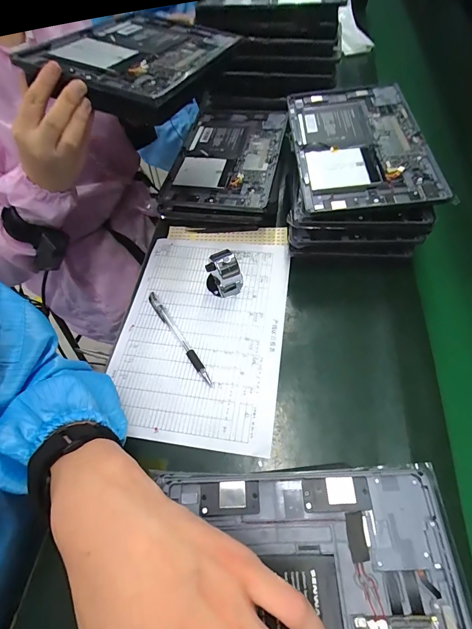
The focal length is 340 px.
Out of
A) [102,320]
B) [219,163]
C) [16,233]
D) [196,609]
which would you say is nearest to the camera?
[196,609]

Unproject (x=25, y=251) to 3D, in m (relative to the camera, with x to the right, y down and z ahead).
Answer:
(-0.302, -0.090, 0.484)

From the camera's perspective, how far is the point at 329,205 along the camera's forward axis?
40.1 cm

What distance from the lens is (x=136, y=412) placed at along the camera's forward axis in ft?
1.28

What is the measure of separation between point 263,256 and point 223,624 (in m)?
0.42

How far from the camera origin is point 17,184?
0.42 meters

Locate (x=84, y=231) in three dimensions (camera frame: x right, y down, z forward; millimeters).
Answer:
(-271, -148, 604)

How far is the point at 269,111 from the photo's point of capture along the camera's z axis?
0.60 metres

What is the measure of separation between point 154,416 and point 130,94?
34.3cm

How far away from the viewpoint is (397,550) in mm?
193

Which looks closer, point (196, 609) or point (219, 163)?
point (196, 609)

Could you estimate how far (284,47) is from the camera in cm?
60.1

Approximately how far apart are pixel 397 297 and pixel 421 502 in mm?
277

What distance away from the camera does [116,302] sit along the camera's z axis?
0.67 meters

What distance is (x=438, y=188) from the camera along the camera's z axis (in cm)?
39.7

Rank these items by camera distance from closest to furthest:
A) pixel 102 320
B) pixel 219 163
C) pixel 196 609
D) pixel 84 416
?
pixel 196 609
pixel 84 416
pixel 219 163
pixel 102 320

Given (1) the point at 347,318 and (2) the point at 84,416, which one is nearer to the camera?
(2) the point at 84,416

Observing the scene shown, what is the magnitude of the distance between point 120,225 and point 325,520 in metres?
0.60

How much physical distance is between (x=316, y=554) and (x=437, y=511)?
0.249ft

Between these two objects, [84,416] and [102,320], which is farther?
[102,320]

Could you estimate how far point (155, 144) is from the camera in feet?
3.35

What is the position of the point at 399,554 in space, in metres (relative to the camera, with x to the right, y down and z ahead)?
(0.093, 0.137, 0.192)

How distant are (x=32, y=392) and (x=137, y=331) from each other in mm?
181
